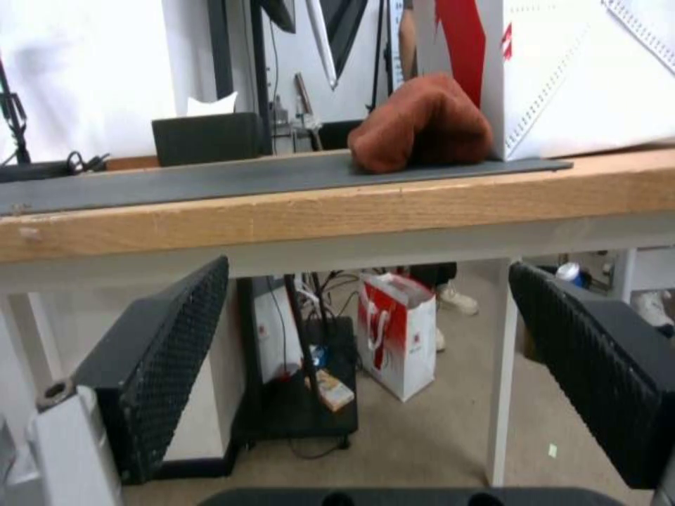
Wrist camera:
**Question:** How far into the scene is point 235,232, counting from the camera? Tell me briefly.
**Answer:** About 24.1 cm.

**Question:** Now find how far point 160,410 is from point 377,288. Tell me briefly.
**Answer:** Estimated: 130.8 cm.

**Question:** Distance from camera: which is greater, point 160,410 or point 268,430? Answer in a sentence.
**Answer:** That would be point 268,430.

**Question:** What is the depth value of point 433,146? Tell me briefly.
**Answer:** Looks like 33.2 cm.

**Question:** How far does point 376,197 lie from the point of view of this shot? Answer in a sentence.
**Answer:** It's 23.6 cm away.

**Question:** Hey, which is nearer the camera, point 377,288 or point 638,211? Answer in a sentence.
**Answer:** It's point 638,211.

